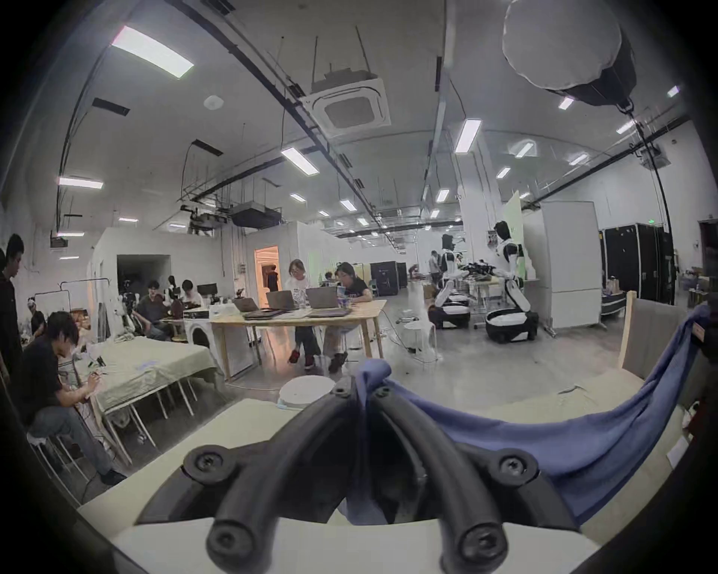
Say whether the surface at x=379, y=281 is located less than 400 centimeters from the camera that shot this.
No
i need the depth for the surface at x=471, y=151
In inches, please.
180.9 inches
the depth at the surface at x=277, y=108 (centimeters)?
343.1 centimeters
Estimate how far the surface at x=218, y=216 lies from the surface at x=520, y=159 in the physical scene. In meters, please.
10.644 meters
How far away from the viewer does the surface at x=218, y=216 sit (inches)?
230.9 inches
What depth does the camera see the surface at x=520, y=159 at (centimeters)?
517.5 centimeters
